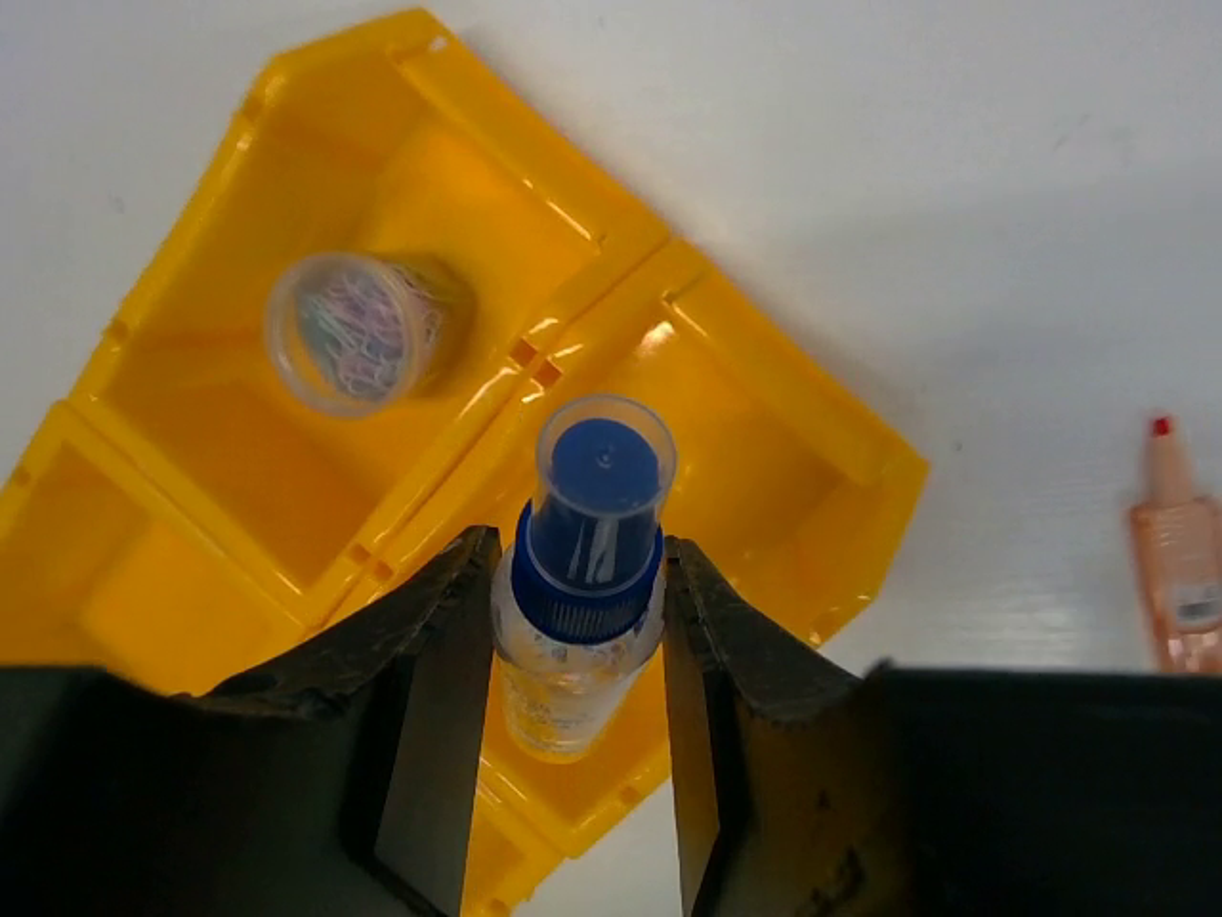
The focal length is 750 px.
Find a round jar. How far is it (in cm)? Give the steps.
Position in the image: (365, 331)
Opposite edges: (271, 292), (426, 370)
Span in the image = √((426 − 271)² + (370 − 292)²) = 174 px
Actual span ≈ 6.0 cm
Distance from the camera = focal length × actual span ÷ span in the image = 750 × 6.0 ÷ 174 = 25.9 cm
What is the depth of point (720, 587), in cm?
11.1
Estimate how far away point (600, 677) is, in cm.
13.0
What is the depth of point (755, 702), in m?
0.067
